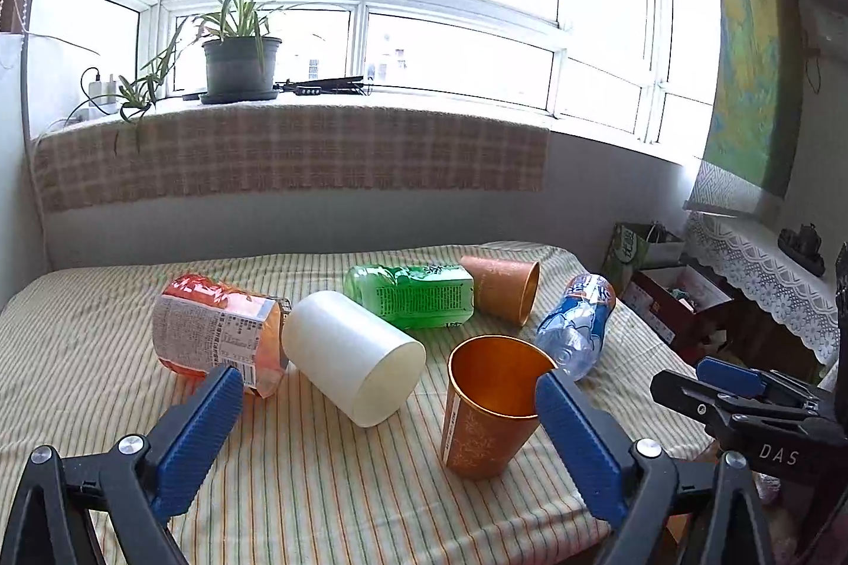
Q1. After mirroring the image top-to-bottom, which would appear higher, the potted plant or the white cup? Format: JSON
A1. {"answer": "the white cup"}

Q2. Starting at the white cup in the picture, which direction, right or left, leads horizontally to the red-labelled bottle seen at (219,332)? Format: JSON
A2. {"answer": "left"}

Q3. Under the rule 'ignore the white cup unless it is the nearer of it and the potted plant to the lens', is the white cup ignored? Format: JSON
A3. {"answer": "no"}

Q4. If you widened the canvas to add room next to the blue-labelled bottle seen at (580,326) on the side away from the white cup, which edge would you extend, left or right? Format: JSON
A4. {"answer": "right"}

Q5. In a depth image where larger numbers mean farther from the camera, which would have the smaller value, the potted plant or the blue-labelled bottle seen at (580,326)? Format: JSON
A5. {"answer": "the blue-labelled bottle"}

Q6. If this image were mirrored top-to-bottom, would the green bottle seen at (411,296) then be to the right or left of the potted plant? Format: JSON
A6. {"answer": "right"}

